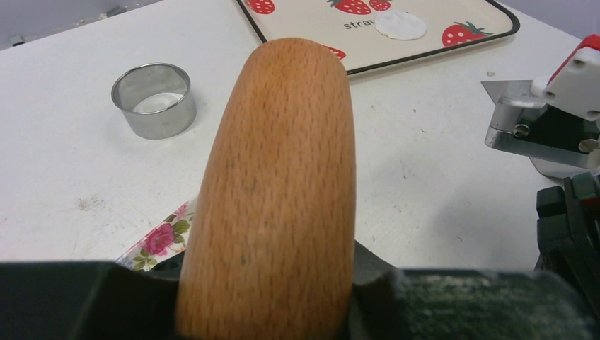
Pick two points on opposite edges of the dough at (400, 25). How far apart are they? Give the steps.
Actual size: about 7.0 cm
Endpoints: (375, 20), (426, 30)
Apparent size = sqrt((426 - 375)^2 + (30 - 20)^2) = 52 px
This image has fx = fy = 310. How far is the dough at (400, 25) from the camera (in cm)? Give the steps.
Distance from the camera = focal length * actual size / apparent size = 310 * 7.0 / 52 = 41.7 cm
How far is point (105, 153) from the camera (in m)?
0.280
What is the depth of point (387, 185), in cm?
27.6
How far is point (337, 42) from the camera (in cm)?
38.9
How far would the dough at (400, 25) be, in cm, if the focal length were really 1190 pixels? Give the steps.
Distance from the camera = focal length * actual size / apparent size = 1190 * 7.0 / 52 = 160.2 cm
